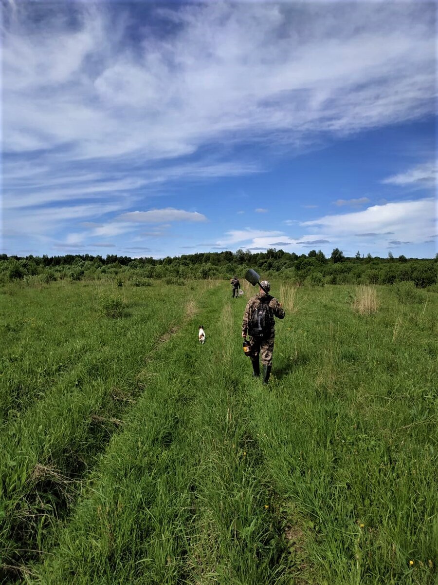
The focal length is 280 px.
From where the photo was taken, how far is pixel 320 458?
3168 millimetres

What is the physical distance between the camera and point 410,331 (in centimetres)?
884

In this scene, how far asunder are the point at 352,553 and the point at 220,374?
12.9ft

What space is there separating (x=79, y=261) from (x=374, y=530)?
73.6 meters

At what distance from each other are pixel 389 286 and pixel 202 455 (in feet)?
80.7

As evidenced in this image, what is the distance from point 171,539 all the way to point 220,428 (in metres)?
1.64

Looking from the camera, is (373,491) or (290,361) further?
(290,361)

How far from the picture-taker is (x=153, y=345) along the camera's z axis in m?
8.66

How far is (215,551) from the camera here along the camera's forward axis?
2.36 meters

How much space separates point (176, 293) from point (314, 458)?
22.2m

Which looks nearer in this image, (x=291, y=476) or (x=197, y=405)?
(x=291, y=476)

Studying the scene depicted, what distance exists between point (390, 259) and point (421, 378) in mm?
74418

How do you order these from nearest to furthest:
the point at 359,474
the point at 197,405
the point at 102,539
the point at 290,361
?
the point at 102,539 → the point at 359,474 → the point at 197,405 → the point at 290,361

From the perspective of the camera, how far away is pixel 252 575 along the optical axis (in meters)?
2.09

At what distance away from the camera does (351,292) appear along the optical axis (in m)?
21.7

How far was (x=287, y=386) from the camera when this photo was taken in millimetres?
5297

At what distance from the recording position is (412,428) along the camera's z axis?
12.6 ft

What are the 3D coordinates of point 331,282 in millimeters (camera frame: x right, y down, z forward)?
(18439, -1640, 45906)

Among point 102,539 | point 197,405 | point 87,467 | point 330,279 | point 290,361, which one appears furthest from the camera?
point 330,279

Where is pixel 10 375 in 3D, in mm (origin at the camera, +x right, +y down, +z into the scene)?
(-4127, 1642, 5527)

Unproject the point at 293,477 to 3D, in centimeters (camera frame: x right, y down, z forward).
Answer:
(80, 199, 302)

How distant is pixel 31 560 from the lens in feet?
7.94

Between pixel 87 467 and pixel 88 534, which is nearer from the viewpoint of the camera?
pixel 88 534
